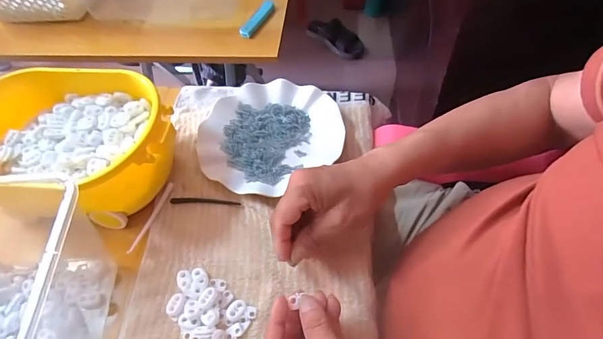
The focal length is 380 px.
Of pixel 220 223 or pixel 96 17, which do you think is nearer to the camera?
pixel 220 223

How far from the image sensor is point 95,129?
44.7cm

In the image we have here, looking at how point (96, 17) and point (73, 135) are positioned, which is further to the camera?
point (96, 17)

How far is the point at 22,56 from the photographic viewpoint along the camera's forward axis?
0.663 metres

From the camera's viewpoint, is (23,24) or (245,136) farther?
(23,24)

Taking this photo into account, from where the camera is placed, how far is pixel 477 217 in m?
0.342

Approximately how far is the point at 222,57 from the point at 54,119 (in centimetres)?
26.9

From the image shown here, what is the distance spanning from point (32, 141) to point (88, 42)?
0.288 meters

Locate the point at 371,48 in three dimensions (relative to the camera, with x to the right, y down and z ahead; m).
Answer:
(0.251, -0.428, 1.363)

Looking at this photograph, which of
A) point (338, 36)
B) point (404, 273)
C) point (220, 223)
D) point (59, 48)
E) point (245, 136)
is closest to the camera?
point (404, 273)

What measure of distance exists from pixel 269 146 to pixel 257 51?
0.207 m

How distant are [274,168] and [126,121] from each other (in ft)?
0.599

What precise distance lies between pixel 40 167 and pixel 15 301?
0.142 metres

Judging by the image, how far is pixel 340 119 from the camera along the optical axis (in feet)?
1.696

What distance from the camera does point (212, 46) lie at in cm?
63.6

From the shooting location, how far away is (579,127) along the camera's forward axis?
0.378 meters

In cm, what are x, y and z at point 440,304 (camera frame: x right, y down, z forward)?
(11.4, 11.1, 31.5)

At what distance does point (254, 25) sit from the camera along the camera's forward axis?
0.654 metres

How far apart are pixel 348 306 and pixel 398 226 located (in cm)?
14.4

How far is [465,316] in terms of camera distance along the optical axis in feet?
0.969

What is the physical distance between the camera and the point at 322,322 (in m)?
0.309

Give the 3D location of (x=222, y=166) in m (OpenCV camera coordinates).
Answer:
(-0.097, -0.004, 0.472)

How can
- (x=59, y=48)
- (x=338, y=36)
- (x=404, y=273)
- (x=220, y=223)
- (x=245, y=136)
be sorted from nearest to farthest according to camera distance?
(x=404, y=273) → (x=220, y=223) → (x=245, y=136) → (x=59, y=48) → (x=338, y=36)
